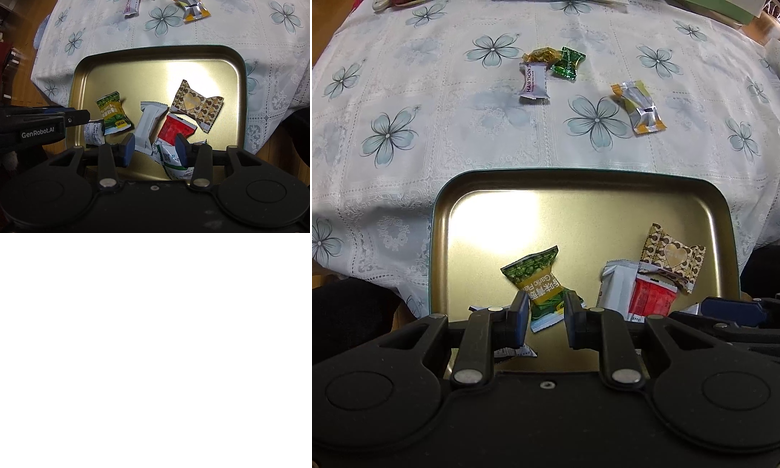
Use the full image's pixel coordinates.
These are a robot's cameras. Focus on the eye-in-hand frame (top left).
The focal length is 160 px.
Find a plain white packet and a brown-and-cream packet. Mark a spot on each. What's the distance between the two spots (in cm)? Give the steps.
Plain white packet: pixel (149, 122), depth ~ 23.3 cm
Brown-and-cream packet: pixel (197, 105), depth ~ 21.3 cm
Offset in the image plane ~ 7.1 cm
Depth offset = 23.3 - 21.3 = 2.0 cm
Straight-line distance = sqrt(offset in the image plane**2 + depth offset**2) = sqrt(7.1**2 + 2.0**2) = 7.4 cm
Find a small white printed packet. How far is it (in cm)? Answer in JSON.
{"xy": [92, 134], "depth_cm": 26.2}
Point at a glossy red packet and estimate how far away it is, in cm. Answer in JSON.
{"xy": [176, 129], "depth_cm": 22.7}
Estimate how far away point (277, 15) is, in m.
0.206
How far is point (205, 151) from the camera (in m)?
0.084
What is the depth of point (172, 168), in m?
0.197
